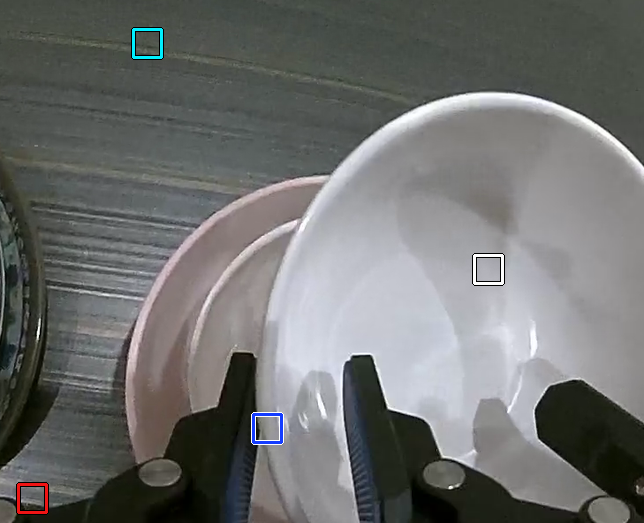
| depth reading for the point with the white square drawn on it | 17.4 cm |
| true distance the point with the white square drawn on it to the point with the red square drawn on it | 19.2 cm |
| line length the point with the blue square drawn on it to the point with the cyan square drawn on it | 20.7 cm |
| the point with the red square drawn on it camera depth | 18.4 cm |
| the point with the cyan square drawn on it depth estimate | 24.4 cm |
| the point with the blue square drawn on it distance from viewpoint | 10.9 cm |
